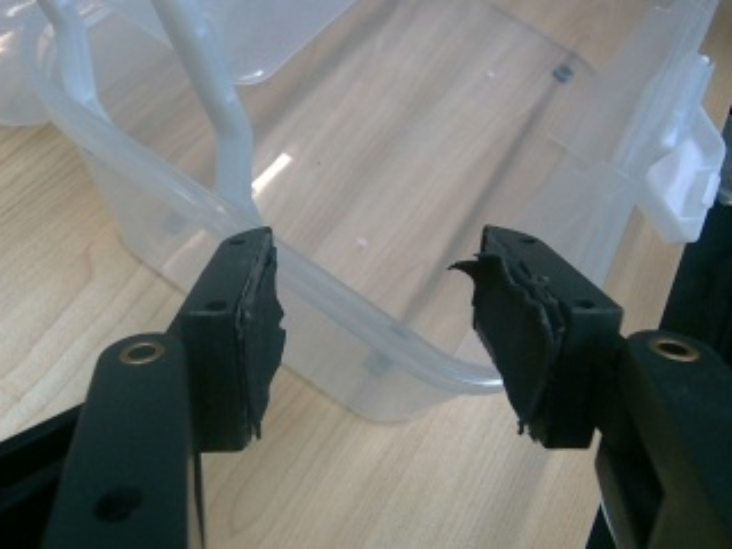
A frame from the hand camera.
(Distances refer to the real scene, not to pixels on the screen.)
The point at <1, 202> lies at a distance from the point at <394, 486> of about 22.0 centimetres.
In camera coordinates, the point at <126, 255> has a depth of 22.6 centimetres.
Straight-line distance, the point at <314, 49> to the point at <24, 207>: 18.9 centimetres.
